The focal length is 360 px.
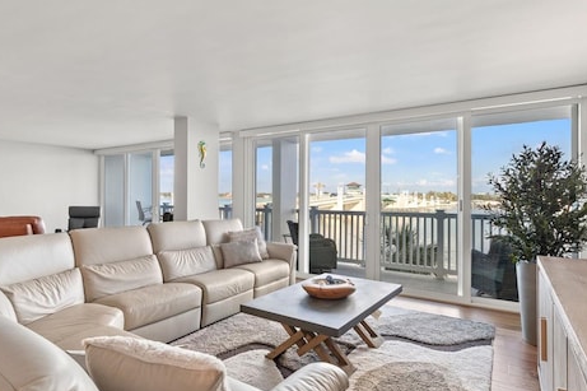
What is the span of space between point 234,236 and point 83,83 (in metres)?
2.26

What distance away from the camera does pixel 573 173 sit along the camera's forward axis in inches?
118

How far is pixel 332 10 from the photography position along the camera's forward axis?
2.18 metres

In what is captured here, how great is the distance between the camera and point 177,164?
524 cm

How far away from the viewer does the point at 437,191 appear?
448cm

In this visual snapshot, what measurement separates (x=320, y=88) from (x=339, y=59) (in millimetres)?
795

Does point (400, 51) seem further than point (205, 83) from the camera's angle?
No

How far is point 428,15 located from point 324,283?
2.01 meters

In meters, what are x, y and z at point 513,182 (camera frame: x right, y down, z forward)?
(1.88, -0.11, 3.13)

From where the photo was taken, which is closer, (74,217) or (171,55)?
(171,55)

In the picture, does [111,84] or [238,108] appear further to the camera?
[238,108]

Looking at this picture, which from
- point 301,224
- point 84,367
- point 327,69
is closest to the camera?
point 84,367

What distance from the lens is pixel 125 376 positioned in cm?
93

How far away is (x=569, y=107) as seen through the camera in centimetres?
379

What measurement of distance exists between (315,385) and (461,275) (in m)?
3.65

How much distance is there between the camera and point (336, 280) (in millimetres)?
3027

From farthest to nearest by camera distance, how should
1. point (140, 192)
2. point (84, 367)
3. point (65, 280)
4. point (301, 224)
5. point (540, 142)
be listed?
1. point (140, 192)
2. point (301, 224)
3. point (540, 142)
4. point (65, 280)
5. point (84, 367)

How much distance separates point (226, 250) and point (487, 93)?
3.28m

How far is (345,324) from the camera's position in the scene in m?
2.25

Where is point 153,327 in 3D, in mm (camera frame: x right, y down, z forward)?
(-1066, 1008, 2742)

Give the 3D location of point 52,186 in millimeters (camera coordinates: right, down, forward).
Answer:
(-5185, -190, 7756)

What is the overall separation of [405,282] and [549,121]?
243 centimetres

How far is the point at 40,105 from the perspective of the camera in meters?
4.46
